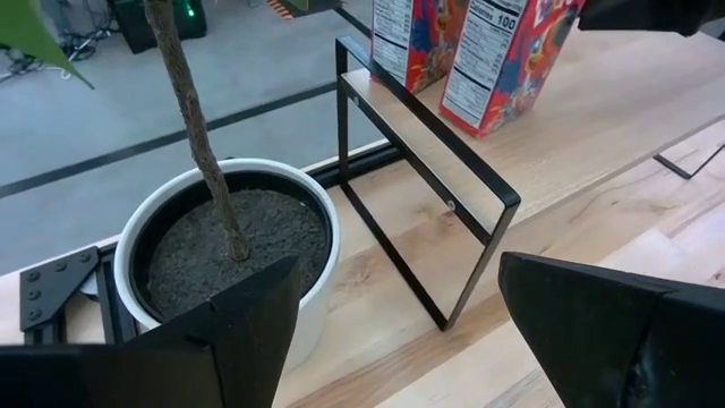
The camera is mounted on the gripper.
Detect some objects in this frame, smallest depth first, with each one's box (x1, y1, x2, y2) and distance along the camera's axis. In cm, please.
1. black metal bracket: [335, 37, 521, 331], 19.7 cm
2. white plant pot: [114, 159, 341, 372], 21.2 cm
3. red cereal box: [441, 0, 585, 137], 21.9 cm
4. potted plant: [0, 0, 341, 369], 25.4 cm
5. red cereal box: [372, 0, 468, 93], 27.1 cm
6. black metal bracket: [96, 247, 139, 345], 30.5 cm
7. black metal bracket: [19, 247, 99, 345], 31.7 cm

